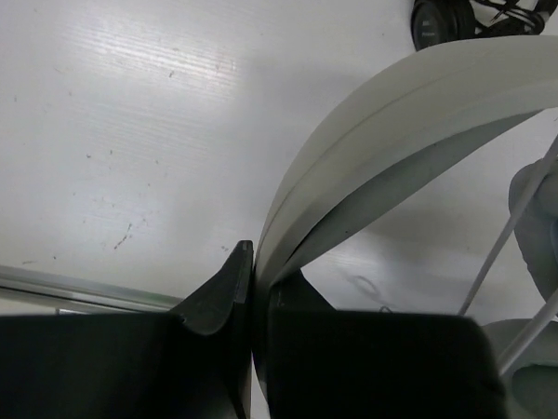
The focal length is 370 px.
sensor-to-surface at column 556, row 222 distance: 0.173 metres
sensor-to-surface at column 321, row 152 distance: 0.093 metres
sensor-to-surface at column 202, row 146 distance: 0.419 metres
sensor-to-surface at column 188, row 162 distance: 0.424 metres
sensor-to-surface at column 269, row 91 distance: 0.405 metres
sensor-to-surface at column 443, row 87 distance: 0.080 metres
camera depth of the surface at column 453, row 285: 0.511 metres
